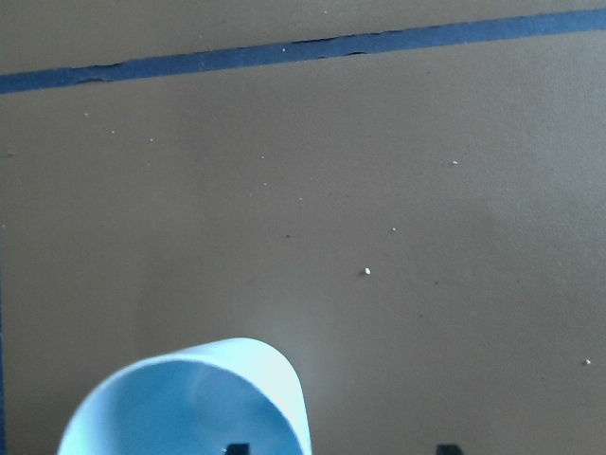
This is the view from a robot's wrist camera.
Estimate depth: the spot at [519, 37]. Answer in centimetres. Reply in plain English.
From where the picture was taken, the spot at [519, 37] is about 20.9 centimetres away.

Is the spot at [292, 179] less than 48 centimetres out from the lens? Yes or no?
Yes

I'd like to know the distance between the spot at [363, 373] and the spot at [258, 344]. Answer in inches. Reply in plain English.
In the real scene, the spot at [363, 373] and the spot at [258, 344] are separated by 2.0 inches, point to point.

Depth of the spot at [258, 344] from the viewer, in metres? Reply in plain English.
The camera sees the spot at [258, 344] at a depth of 0.205 metres.

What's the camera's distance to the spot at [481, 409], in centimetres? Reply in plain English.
From the viewpoint of this photo, the spot at [481, 409] is 20.2 centimetres away.

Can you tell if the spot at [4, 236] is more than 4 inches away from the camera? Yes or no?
Yes

